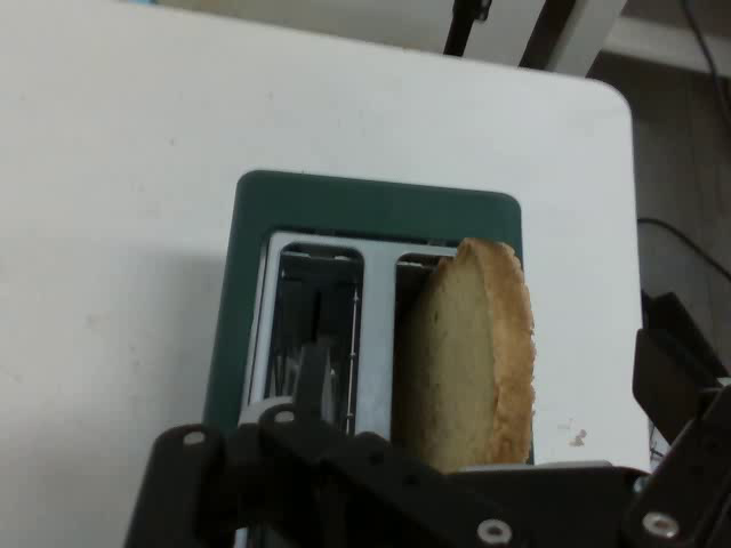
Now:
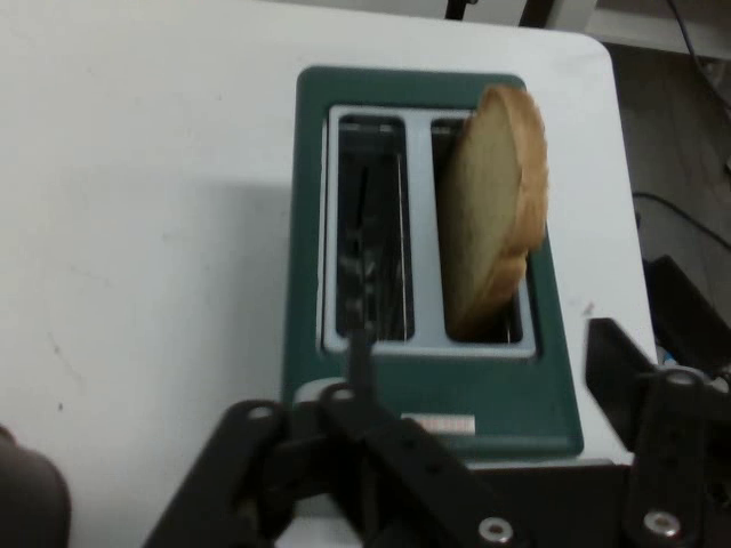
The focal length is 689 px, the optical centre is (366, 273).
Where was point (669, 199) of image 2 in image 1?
[679, 227]
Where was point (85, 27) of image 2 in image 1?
[21, 46]
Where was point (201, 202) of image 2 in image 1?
[137, 276]
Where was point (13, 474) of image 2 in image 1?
out of view
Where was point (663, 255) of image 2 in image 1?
[667, 292]
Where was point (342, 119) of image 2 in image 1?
[286, 248]
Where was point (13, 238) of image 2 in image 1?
out of view
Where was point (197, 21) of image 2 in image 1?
[154, 44]
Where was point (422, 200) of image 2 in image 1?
[375, 374]
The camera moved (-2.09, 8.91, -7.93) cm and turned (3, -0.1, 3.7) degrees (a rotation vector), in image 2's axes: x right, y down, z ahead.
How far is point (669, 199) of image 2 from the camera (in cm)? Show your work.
Match in image 1: (679, 227)
Lens distortion: small
Without the rotation = (679, 227) rotated by (-3, 0.1, -3.7) degrees = (677, 243)
Parallax in y = 243 - 199 = 44 px
Pixels from centre = 243 - 273 = -30 px
Depth = (focal length × move down - pixels from centre × move ahead) / parallax = (689 × 8.91 - (-30) × (-7.93)) / 44 = (6138.99 - 237.9) / 44 = 5901.09 / 44 = 134.1 cm
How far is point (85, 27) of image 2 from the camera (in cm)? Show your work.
Match in image 1: (21, 46)
Lens distortion: small
Without the rotation = (21, 46) rotated by (-3, 0.1, -3.7) degrees = (15, 108)
Parallax in y = 108 - 27 = 81 px
Pixels from centre = 108 - 273 = -165 px
Depth = (focal length × move down - pixels from centre × move ahead) / parallax = (689 × 8.91 - (-165) × (-7.93)) / 81 = (6138.99 - 1308.45) / 81 = 4830.54 / 81 = 59.6 cm
